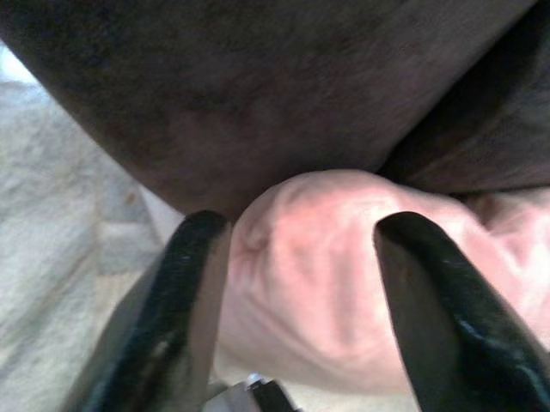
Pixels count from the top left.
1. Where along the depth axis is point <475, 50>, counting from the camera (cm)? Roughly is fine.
The camera is 16 cm from point <475, 50>.
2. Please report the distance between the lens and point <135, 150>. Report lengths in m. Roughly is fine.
0.20 m or so.
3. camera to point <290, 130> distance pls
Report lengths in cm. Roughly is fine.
Estimated at 20 cm.
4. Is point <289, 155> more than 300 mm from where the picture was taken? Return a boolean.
false
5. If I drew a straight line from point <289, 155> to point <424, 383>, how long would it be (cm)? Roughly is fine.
Looks like 18 cm.
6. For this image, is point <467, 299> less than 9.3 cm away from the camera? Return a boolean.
true
